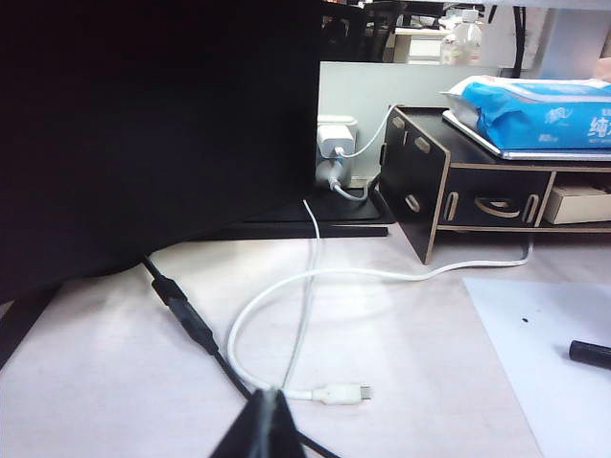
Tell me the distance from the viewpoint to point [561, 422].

Looks like 28.1 centimeters.

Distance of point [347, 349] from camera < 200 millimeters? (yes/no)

no

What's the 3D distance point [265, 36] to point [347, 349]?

25.5 centimeters

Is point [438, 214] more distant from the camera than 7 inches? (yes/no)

yes

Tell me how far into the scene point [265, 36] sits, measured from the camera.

Maybe 34.9 centimeters.

